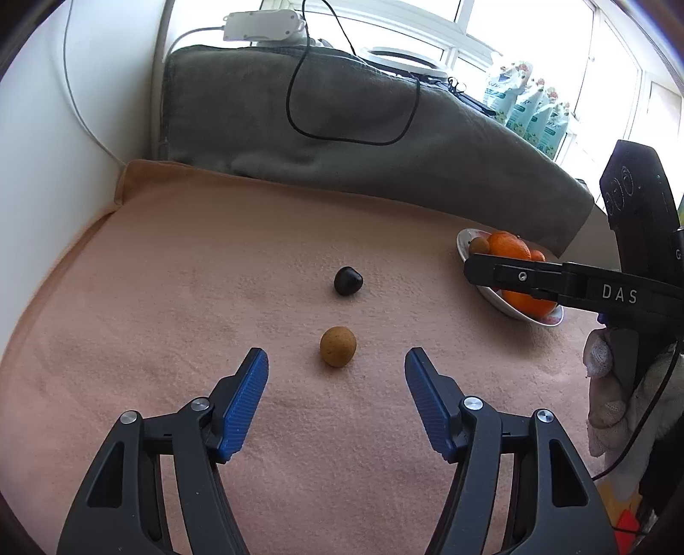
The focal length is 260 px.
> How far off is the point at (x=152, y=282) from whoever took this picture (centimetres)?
18.1 centimetres
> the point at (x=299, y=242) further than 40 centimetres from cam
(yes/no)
No
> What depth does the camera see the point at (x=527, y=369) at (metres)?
0.200 metres
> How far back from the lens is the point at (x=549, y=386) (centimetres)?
18.7 centimetres
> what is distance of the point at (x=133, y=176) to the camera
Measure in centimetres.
24.3 centimetres
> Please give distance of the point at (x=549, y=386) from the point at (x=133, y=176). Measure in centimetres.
54.0 centimetres
